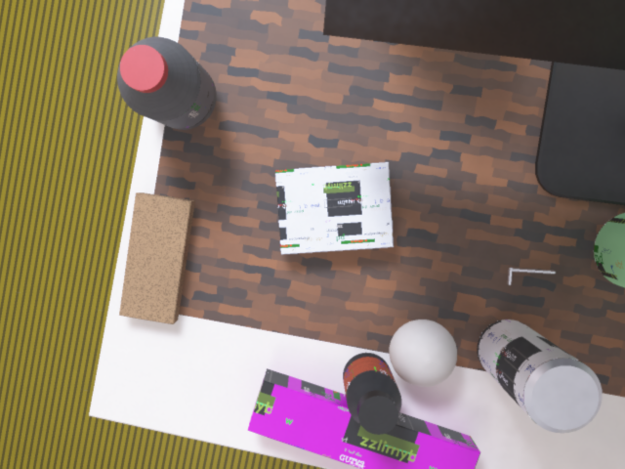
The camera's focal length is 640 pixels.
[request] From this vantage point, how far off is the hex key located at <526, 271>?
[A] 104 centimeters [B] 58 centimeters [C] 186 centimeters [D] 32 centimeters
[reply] B
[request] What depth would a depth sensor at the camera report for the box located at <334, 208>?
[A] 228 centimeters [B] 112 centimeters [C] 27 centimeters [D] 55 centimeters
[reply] D
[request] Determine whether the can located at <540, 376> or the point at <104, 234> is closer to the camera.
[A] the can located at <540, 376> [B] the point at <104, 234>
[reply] A
